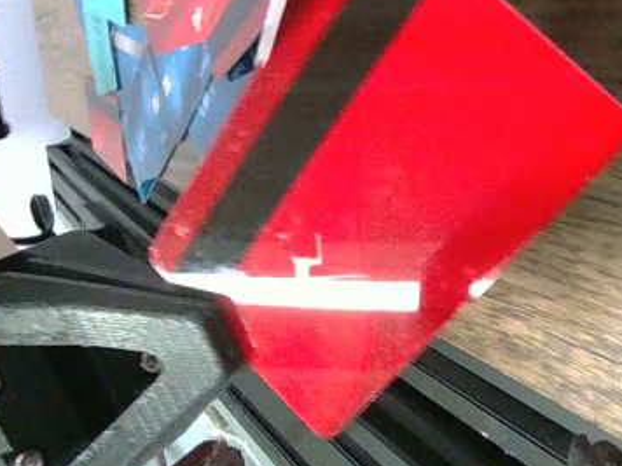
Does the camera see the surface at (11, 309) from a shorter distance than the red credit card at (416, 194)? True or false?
false
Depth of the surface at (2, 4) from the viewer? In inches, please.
26.3 in
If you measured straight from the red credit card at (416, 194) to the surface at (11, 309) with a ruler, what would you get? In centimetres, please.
9.4 cm
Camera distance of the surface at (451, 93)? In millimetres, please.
101 mm
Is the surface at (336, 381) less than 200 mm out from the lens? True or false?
true
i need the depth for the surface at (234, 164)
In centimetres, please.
12.6 cm
